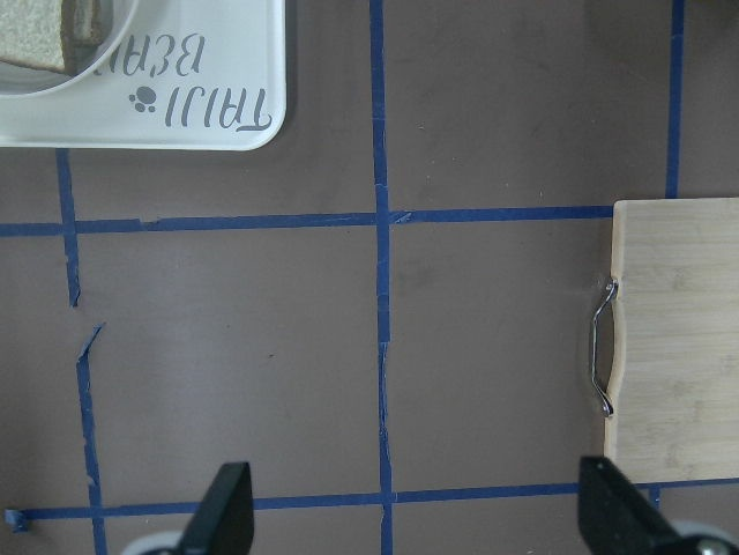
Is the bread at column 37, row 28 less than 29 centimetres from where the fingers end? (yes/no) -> No
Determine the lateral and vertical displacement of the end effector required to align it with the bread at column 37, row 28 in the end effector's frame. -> 24.3 centimetres left, then 21.0 centimetres up
